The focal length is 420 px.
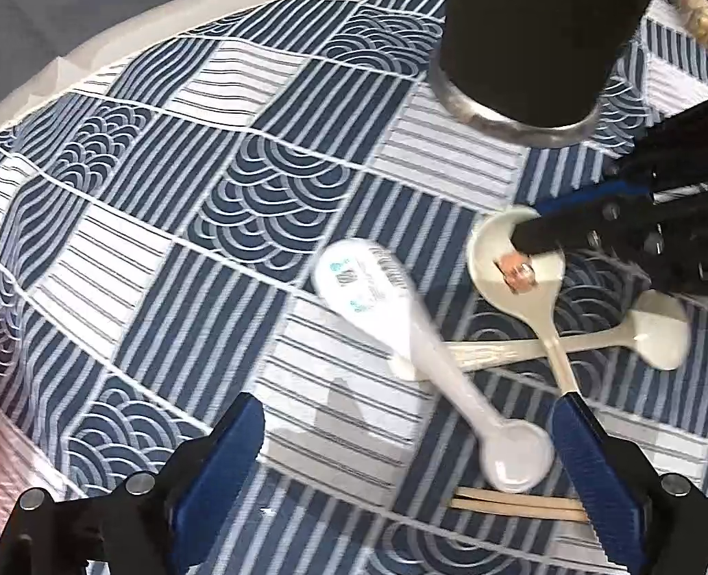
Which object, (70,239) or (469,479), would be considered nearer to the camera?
(469,479)

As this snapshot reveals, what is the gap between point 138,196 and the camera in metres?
0.221

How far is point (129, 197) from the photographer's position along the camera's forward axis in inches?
8.70

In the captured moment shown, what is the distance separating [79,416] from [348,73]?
25.0 centimetres

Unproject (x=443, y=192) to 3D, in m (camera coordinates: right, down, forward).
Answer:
(0.044, -0.048, 0.206)

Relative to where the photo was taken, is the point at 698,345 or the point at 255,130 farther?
the point at 255,130

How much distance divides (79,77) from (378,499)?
1.264 ft

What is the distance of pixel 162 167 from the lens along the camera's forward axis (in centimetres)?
22.6

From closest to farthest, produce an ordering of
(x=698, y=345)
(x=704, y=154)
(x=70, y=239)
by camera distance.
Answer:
(x=704, y=154), (x=698, y=345), (x=70, y=239)

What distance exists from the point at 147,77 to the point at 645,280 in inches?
13.75

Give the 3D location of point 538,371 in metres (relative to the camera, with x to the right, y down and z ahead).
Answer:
(0.081, 0.038, 0.172)

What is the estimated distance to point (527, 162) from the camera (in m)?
0.210

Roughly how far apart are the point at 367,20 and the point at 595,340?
0.258 metres

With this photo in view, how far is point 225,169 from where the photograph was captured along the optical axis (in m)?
0.221

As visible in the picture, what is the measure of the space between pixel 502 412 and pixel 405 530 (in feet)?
0.214

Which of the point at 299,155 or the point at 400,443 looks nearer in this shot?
the point at 400,443

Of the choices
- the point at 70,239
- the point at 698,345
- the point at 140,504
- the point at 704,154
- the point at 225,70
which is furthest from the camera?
the point at 225,70

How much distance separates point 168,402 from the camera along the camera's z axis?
17.9 cm

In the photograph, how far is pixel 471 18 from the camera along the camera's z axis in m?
0.172

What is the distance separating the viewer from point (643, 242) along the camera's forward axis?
0.360 feet

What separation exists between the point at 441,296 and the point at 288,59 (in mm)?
189

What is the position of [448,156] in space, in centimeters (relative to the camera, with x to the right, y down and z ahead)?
(4.9, -7.0, 21.4)

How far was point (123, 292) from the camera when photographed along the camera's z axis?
0.655ft
